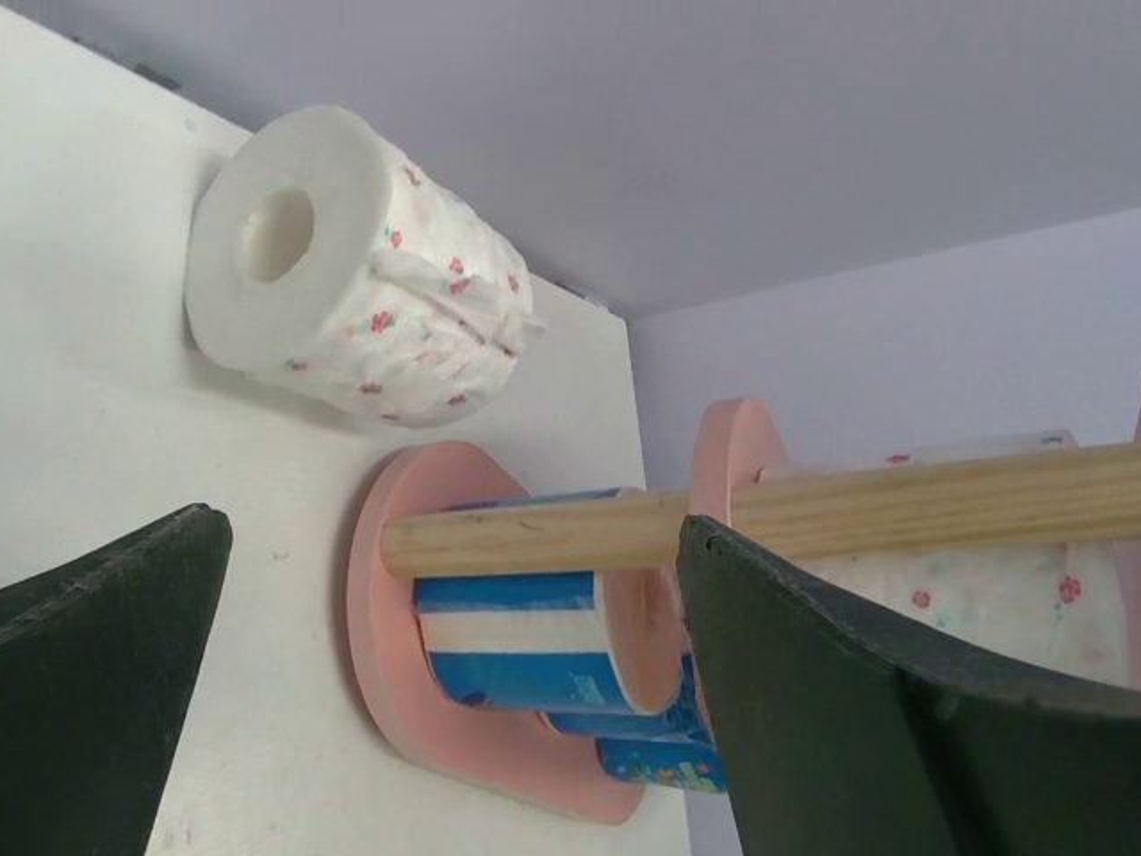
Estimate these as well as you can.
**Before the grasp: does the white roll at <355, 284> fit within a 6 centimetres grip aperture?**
No.

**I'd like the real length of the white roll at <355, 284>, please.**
15.3 centimetres.

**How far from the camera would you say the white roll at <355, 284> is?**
27.6 centimetres.

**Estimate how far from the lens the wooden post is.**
23.5 centimetres.

